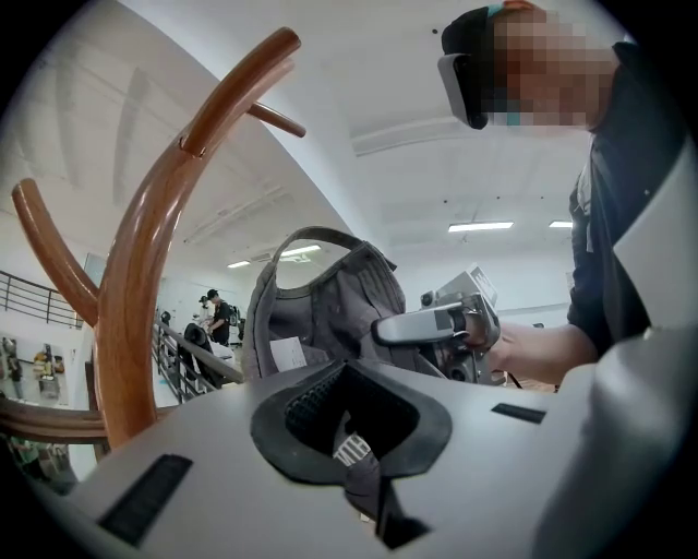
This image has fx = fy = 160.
Give me the range from the camera to pixel (253, 212). Measure in m. Just the number.
3.07

Give me the range from the camera to pixel (413, 301). Measure in m. Just the number.
3.79

Give me the range from the camera to pixel (299, 200). Measure in m. Just the number.
1.11

Give me the range from the camera to pixel (410, 316). Measure in m. Just the number.
0.14

Give me the range from the camera to pixel (409, 232). Measure in m. Just the number.
3.65

Give me the range from the camera to pixel (197, 266). Measure in m. Just the number.
4.19

